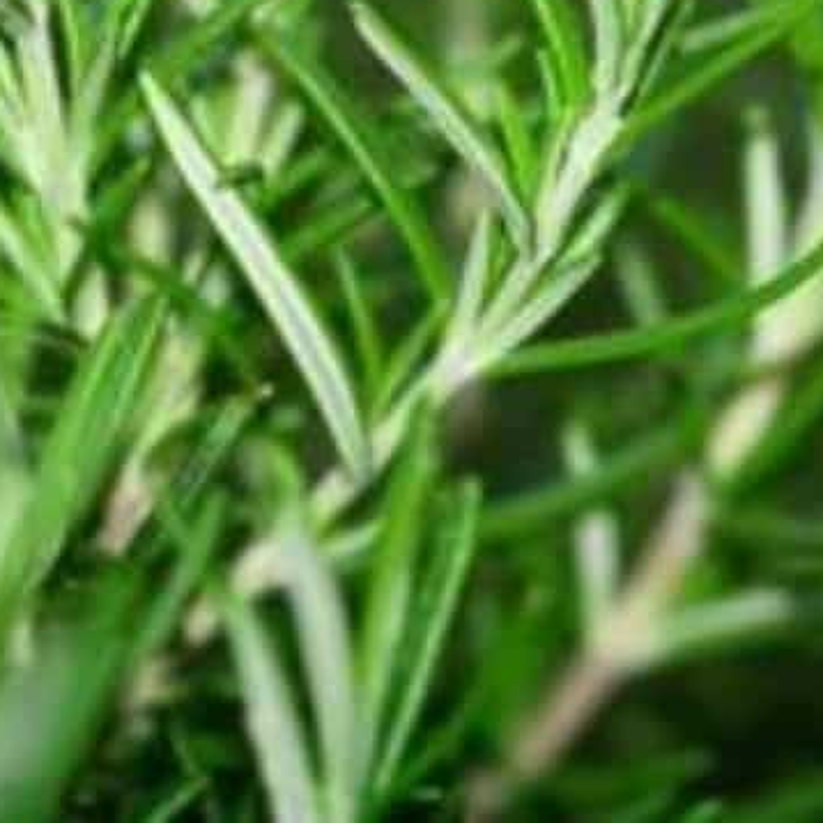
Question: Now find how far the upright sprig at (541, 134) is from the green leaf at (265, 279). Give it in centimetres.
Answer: about 2.8 centimetres

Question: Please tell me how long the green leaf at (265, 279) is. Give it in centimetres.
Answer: about 2.8 centimetres

